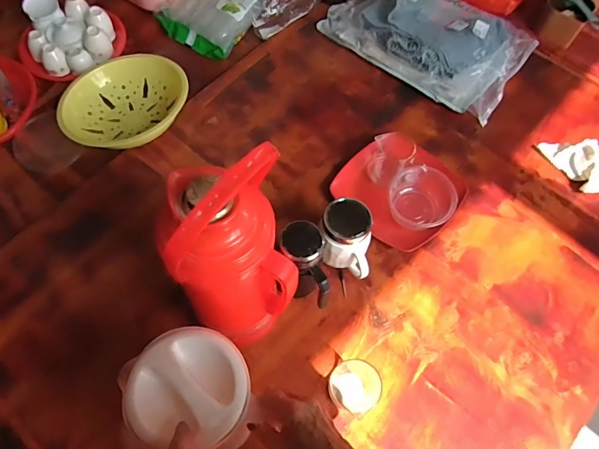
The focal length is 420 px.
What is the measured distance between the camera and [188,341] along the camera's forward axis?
0.438 meters

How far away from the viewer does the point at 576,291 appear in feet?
2.412

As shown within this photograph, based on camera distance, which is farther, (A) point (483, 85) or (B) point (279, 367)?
(A) point (483, 85)

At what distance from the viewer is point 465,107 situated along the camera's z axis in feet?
2.893

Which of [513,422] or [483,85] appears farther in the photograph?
[483,85]

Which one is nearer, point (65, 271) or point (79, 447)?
point (79, 447)

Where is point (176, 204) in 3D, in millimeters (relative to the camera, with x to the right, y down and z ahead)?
(-117, -18, 397)

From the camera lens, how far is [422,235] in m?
0.762

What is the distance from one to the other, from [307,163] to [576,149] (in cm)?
49.5

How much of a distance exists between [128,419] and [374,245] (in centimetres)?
49.6

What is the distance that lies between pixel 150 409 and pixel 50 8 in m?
0.924

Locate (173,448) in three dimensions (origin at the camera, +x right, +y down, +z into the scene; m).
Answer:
(-0.116, 0.206, 0.368)

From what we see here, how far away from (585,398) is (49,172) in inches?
39.77

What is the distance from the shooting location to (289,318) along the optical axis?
67.4 centimetres

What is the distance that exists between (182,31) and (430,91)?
563mm

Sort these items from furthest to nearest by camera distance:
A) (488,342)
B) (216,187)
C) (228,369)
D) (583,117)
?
(583,117) → (488,342) → (228,369) → (216,187)

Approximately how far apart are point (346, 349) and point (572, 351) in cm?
36.1

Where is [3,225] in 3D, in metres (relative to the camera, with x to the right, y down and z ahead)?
(-0.550, 0.002, 0.760)

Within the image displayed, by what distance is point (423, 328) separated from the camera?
690 millimetres

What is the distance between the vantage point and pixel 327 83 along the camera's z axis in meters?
0.927

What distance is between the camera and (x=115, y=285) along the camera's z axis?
69.0cm

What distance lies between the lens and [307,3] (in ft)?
3.340

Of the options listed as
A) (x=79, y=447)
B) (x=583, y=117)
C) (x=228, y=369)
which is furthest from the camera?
(x=583, y=117)
